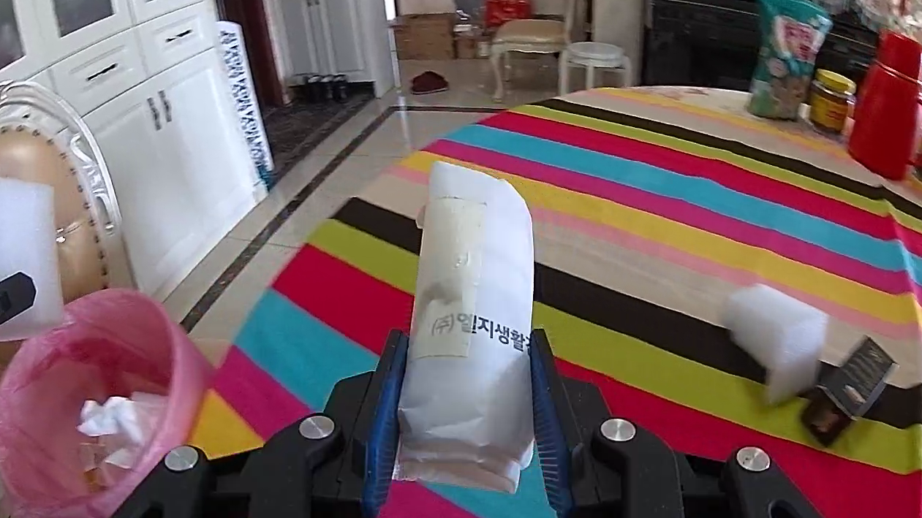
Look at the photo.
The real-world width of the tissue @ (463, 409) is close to 1.2 inches.
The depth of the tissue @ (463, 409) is 4.0 inches.
